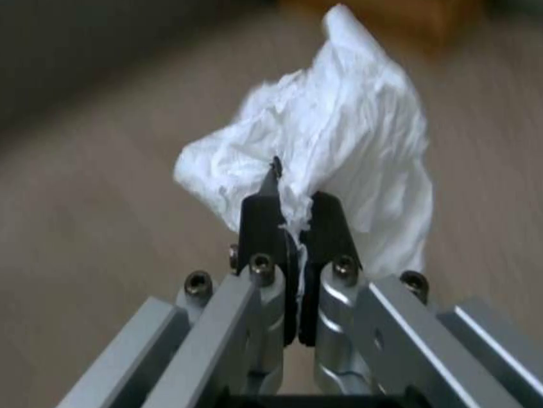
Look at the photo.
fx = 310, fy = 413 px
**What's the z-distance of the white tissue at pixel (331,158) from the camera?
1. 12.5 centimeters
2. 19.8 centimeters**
1

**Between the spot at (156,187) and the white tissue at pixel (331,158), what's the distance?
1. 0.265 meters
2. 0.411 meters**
1

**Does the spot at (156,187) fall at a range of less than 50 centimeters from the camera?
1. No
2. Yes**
2

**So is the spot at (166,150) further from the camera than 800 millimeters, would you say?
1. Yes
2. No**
2

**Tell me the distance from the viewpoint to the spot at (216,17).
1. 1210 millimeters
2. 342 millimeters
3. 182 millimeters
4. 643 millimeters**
4

